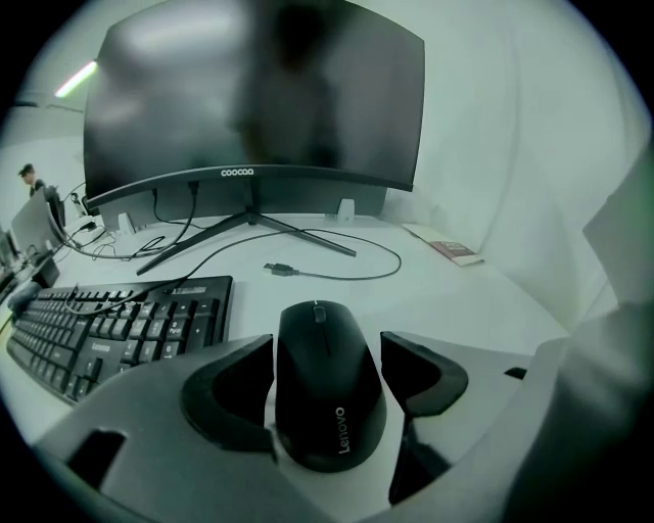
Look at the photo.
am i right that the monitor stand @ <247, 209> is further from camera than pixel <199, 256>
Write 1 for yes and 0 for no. 1
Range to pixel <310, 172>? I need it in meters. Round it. ~0.20 meters
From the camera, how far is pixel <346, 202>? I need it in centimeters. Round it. ~35 centimeters
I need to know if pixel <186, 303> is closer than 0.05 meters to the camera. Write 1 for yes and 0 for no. 0
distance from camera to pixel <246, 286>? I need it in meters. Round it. ~0.15 meters
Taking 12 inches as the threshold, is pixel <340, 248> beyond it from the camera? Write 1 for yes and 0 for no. 0
